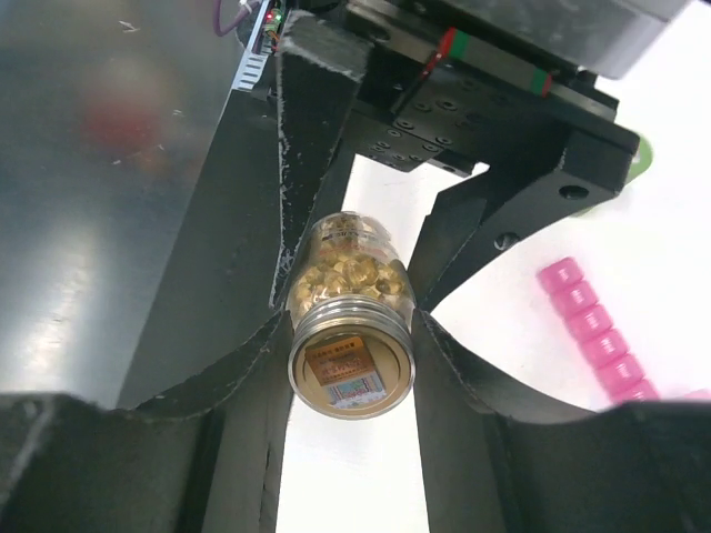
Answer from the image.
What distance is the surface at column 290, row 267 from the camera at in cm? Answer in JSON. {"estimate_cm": 17.4}
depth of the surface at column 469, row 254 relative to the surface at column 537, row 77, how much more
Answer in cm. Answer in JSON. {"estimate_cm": 4.9}
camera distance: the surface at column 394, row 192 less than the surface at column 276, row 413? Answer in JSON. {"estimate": false}
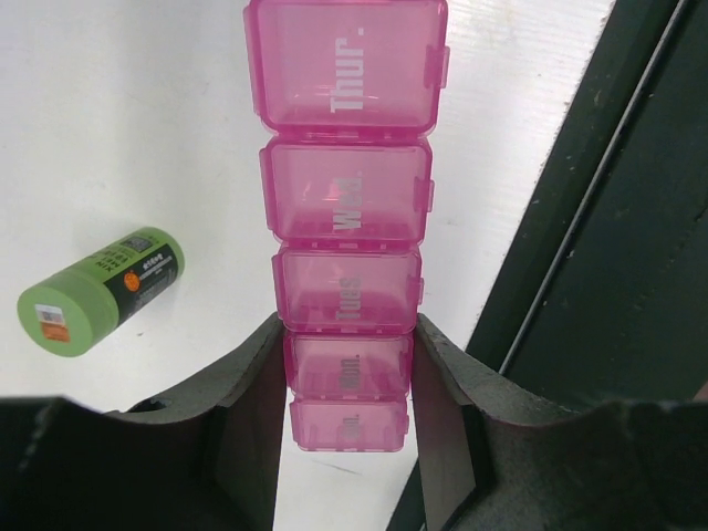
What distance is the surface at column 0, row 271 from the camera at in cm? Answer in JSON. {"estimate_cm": 38.5}
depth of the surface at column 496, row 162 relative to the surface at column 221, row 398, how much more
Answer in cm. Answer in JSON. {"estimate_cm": 19.7}
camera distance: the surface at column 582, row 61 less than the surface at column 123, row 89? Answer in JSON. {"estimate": true}
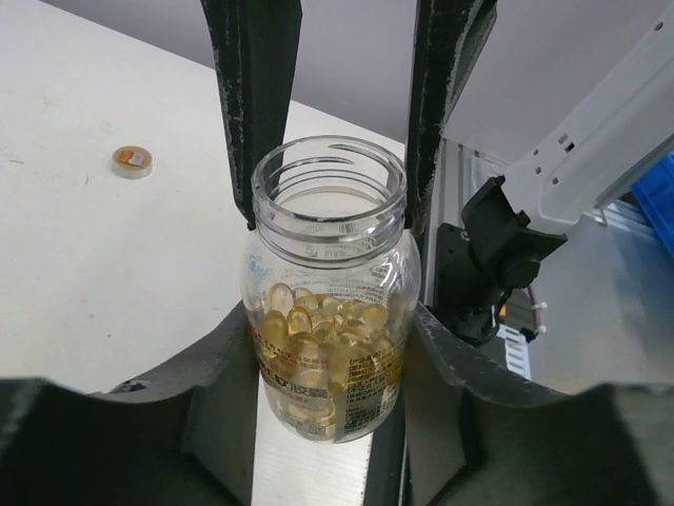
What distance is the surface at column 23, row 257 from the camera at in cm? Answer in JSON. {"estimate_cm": 35.6}
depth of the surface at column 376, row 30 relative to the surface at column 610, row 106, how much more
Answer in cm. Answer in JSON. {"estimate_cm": 30.3}
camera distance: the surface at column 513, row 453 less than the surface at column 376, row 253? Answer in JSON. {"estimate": true}
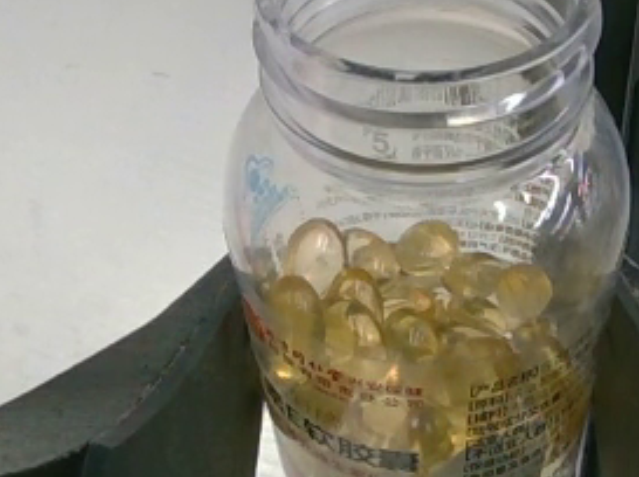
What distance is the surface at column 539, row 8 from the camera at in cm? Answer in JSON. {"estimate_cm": 10.6}
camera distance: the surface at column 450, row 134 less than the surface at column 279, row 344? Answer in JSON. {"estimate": true}
